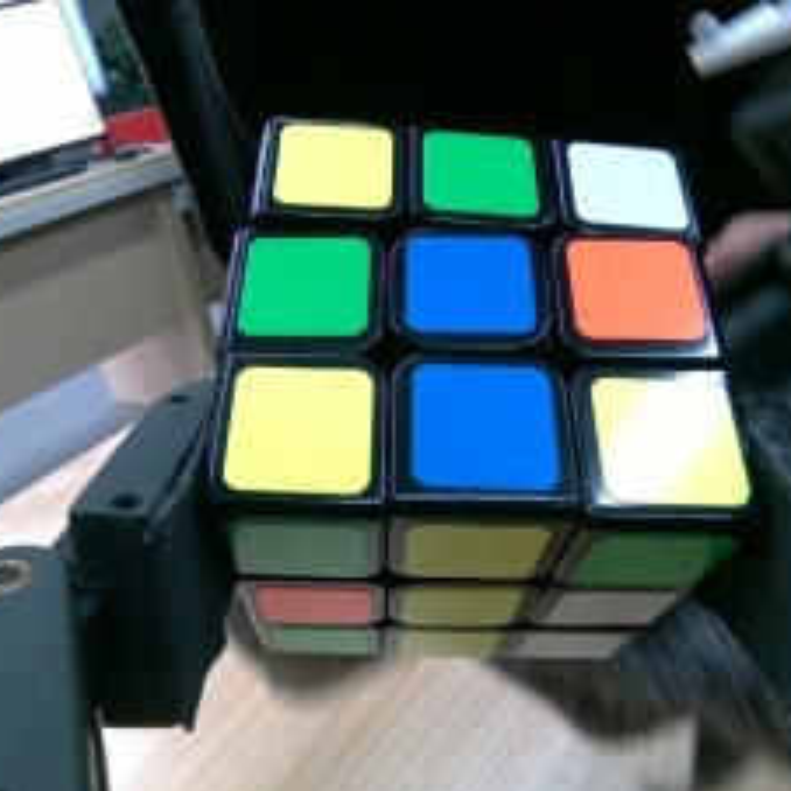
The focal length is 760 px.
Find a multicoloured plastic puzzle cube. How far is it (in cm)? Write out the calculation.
Position in the image: (481, 376)
Endpoints: (217, 383), (738, 400)
Span in pixels = √((738 − 217)² + (400 − 383)²) = 521 px
True span ≈ 5.8 cm
Distance from the camera = focal length × true span ÷ span in pixels = 760 × 5.8 ÷ 521 = 8.5 cm
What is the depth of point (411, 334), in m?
0.086
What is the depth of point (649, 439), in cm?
8.1
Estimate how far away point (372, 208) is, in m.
0.093
